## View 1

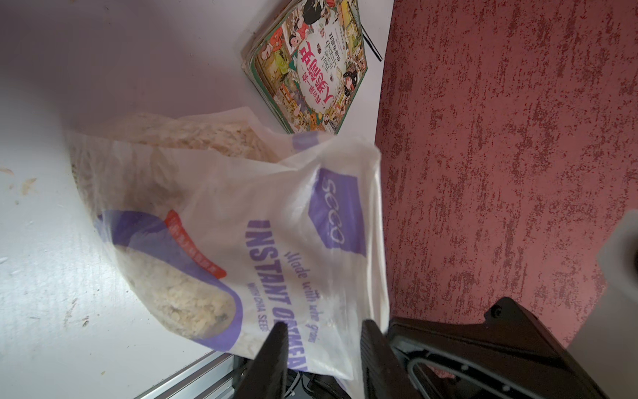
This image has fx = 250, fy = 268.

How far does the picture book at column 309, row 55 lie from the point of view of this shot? 31.9 cm
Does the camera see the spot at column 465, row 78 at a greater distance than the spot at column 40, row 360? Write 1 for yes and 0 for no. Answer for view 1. 1
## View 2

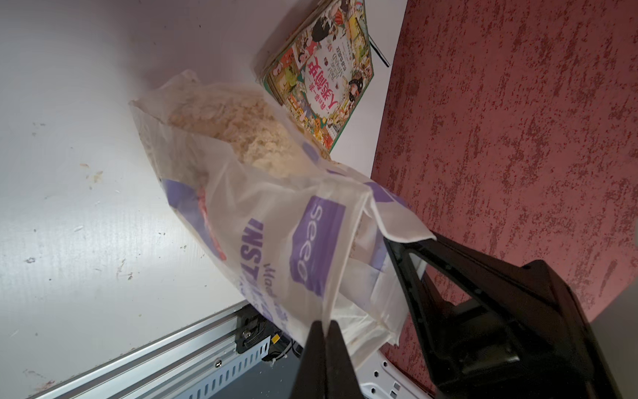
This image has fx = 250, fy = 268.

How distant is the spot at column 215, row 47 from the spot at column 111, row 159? 14.2 cm
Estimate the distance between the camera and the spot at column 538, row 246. 47.2 cm
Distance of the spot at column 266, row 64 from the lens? 30.3 cm
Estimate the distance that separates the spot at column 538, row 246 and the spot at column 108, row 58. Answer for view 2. 67.9 cm
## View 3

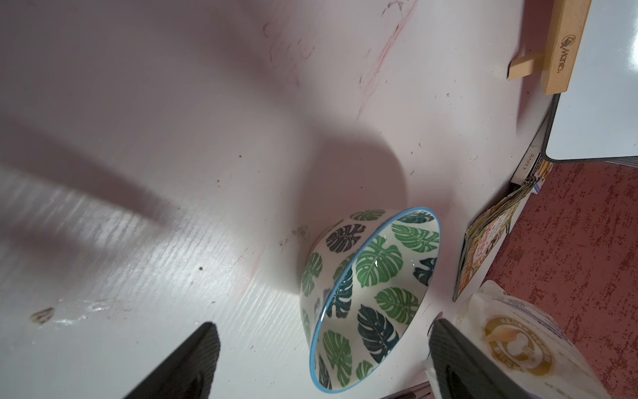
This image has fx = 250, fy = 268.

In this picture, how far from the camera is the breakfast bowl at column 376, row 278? 21.4 cm
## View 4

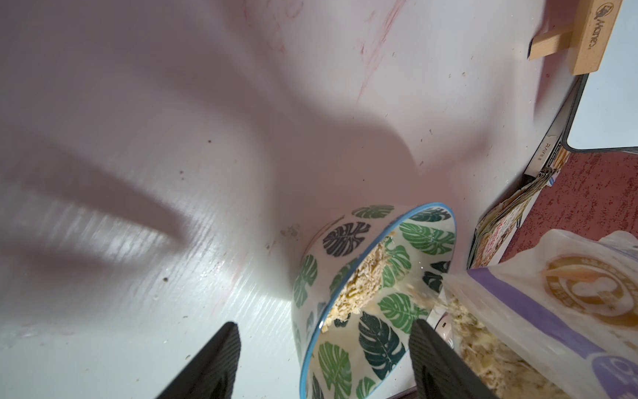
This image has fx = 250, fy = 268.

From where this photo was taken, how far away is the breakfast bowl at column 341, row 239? 11.4 cm
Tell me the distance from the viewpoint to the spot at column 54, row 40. 6.5 cm
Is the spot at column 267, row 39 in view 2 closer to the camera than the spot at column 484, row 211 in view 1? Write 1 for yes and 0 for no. 1
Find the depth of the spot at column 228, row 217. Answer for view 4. 11.5 cm
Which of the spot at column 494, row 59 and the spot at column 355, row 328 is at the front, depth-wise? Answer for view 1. the spot at column 355, row 328
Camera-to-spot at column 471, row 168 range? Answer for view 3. 33.1 cm
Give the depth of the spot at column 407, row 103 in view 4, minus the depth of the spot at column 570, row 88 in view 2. -26.1 cm
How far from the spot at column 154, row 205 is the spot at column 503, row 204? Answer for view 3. 53.3 cm
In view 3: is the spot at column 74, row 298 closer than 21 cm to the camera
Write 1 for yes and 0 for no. 1
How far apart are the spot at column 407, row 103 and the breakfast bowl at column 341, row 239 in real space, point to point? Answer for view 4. 10.5 cm
